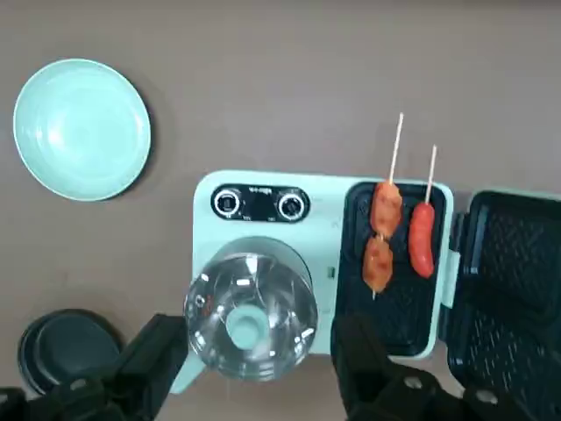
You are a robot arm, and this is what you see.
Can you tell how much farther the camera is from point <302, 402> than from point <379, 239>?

114 millimetres.

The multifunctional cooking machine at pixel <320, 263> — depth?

474 millimetres.

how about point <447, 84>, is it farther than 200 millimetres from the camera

Yes.

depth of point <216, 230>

470 millimetres.

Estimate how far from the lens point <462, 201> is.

510 millimetres.

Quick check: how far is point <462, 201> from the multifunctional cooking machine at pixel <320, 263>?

239 millimetres.

